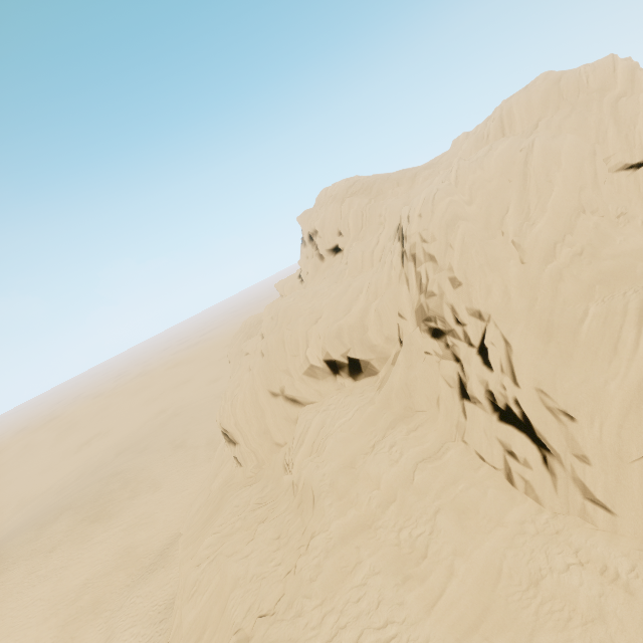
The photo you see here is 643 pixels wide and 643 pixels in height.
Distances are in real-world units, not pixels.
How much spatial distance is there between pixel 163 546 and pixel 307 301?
3208cm

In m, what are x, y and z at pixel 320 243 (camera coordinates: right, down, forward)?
(-0.05, -7.33, 30.28)

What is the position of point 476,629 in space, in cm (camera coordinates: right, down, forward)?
(436, 866, 904)

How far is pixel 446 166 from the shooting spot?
83.2 feet

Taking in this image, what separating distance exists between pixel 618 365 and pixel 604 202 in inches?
439

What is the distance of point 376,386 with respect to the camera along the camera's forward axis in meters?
20.0

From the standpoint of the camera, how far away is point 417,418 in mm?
17125

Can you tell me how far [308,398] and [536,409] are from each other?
42.2ft

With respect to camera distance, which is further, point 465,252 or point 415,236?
point 415,236

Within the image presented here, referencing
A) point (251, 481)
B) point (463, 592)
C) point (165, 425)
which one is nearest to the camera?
point (463, 592)

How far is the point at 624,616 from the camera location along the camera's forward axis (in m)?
8.62

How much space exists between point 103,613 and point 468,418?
3629 cm

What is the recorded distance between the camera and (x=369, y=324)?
18984 millimetres

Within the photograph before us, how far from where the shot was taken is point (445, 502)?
498 inches

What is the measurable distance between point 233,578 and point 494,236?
803 inches

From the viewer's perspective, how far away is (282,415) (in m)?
22.6

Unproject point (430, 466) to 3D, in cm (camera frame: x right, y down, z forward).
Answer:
(474, 631, 1398)

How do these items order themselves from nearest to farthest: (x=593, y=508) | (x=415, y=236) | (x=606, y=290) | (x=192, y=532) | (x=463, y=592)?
(x=463, y=592)
(x=593, y=508)
(x=606, y=290)
(x=415, y=236)
(x=192, y=532)

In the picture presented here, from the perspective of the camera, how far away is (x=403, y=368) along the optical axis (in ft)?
58.5

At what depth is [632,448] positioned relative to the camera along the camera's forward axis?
10438 mm

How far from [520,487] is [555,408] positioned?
388 centimetres

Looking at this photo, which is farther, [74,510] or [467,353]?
[74,510]

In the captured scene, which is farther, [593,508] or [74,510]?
[74,510]
